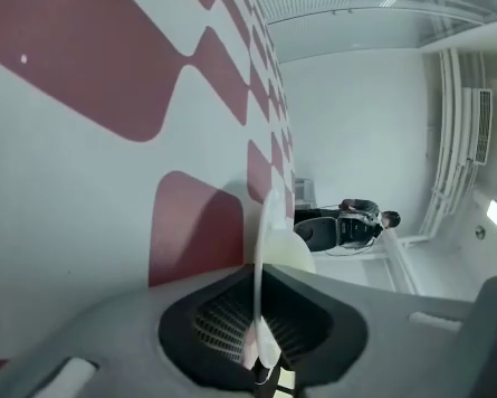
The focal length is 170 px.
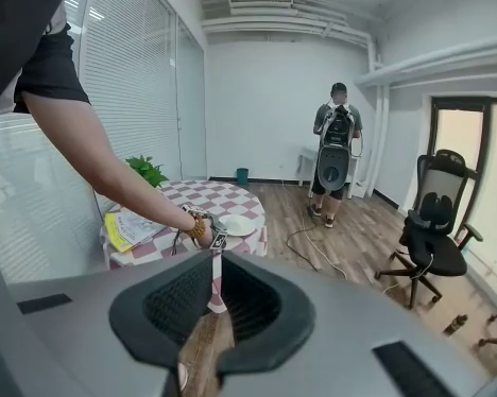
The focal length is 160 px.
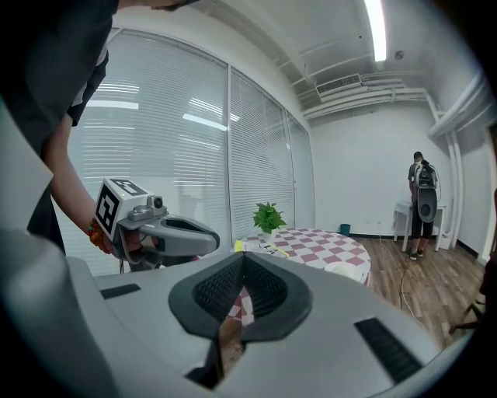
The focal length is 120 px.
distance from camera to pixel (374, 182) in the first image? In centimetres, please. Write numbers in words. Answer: Two hundred thirty-eight centimetres
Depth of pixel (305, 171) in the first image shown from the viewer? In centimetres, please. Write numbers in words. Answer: Two hundred sixty-one centimetres
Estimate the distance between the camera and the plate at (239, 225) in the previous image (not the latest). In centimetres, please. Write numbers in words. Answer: Sixty-five centimetres
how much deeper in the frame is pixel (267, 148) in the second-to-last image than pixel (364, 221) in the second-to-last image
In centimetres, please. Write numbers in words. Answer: Eighty-three centimetres
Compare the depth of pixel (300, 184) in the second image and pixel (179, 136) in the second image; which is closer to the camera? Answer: Pixel (179, 136) in the second image
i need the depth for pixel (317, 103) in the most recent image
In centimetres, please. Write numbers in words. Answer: Two hundred seventeen centimetres
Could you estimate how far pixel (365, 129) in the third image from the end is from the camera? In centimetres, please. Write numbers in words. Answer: Two hundred two centimetres
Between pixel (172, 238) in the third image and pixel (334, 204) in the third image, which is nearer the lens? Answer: Pixel (172, 238) in the third image
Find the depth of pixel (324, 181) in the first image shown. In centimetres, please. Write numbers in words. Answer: Two hundred sixty-one centimetres
